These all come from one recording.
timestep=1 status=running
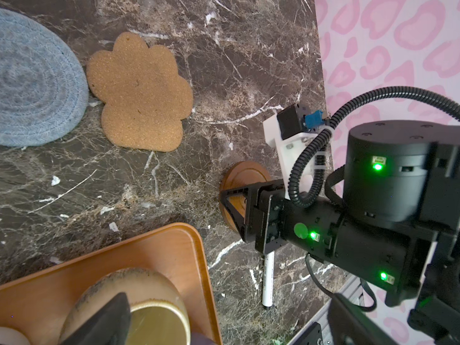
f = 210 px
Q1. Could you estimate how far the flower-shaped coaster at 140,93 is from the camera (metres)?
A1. 0.24 metres

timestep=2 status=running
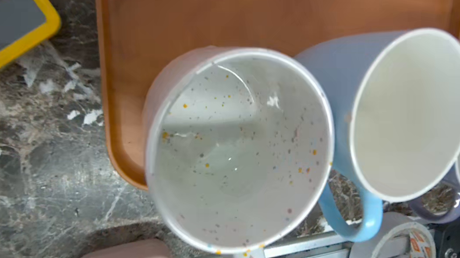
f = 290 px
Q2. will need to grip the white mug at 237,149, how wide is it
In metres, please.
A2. 0.09 metres

